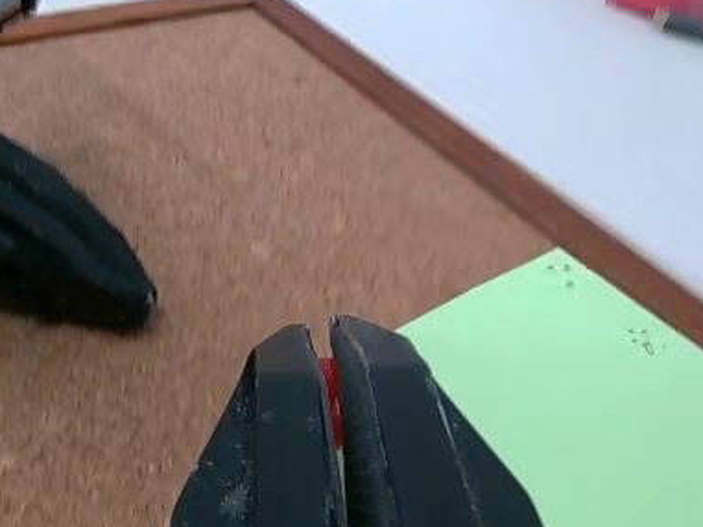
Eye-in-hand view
When the spot at pixel column 406, row 297 and the spot at pixel column 48, row 441 are compared by distance to the camera, the closer is the spot at pixel column 48, row 441.
The spot at pixel column 351, row 463 appears at a camera distance of 0.075 m.
The distance from the camera to the spot at pixel column 74, row 505 is 0.133 m.
The camera is separated from the spot at pixel column 528, row 395 by 0.139 m.
The spot at pixel column 312, row 507 and the spot at pixel column 644, row 334 differ in depth, and the closer of them is the spot at pixel column 312, row 507.
The segment joining the spot at pixel column 406, row 297 and the spot at pixel column 74, row 505 has a length of 0.099 m.
The segment joining the spot at pixel column 312, row 507 and the spot at pixel column 644, row 334 has a length of 0.116 m.
